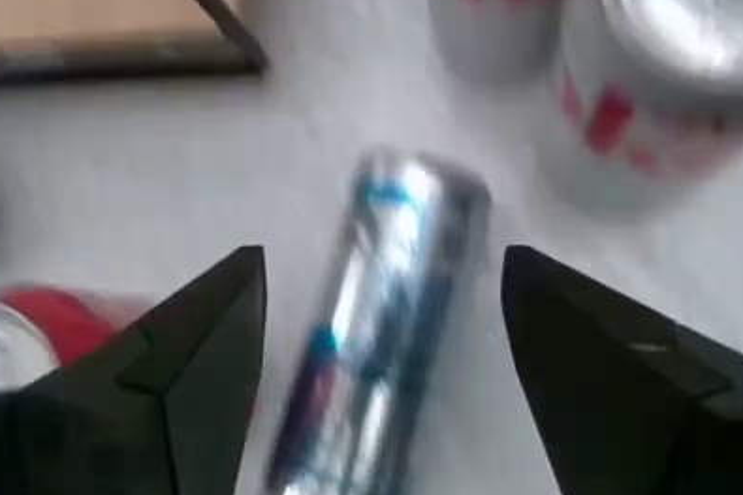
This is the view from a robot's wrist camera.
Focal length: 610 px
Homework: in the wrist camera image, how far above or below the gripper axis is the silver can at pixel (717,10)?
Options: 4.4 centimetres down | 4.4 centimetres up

4.4 centimetres up

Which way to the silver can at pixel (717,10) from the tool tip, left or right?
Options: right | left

right

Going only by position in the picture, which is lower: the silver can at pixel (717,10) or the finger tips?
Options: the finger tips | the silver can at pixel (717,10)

the finger tips

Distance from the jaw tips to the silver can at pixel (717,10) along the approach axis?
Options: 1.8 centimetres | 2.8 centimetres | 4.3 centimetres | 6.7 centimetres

4.3 centimetres

